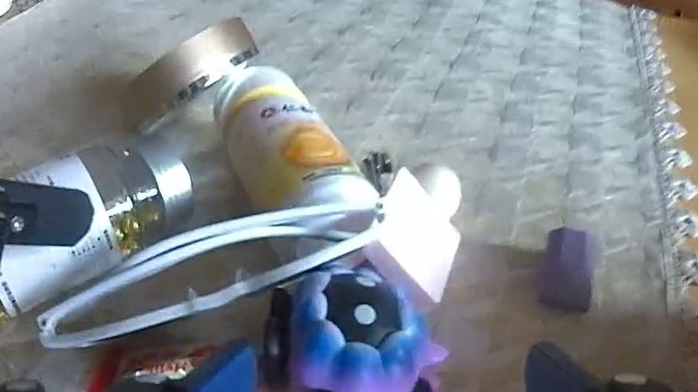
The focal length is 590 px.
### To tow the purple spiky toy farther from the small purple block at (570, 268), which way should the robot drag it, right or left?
left

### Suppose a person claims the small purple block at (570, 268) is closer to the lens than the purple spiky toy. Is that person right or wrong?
wrong

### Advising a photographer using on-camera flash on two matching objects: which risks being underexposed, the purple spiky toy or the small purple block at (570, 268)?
the small purple block

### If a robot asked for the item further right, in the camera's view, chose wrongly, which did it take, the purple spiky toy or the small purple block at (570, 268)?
the purple spiky toy

